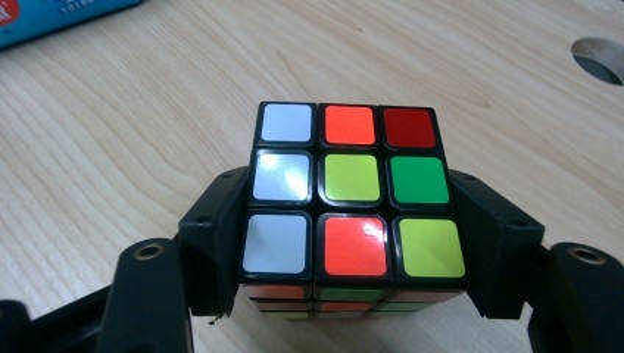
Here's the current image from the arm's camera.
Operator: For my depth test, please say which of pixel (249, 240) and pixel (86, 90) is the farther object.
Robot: The more distant is pixel (86, 90).
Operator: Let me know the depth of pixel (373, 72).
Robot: Somewhere near 20.3 centimeters.
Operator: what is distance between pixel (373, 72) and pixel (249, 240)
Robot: 16.6 centimeters or so.
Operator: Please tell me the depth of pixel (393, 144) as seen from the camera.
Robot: Approximately 8.0 centimeters.
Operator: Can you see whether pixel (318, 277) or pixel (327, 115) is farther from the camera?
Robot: It's pixel (327, 115).
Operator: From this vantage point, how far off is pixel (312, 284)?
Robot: Maybe 6.4 centimeters.
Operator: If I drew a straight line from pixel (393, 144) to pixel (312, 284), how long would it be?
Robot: They're about 3.9 centimeters apart.
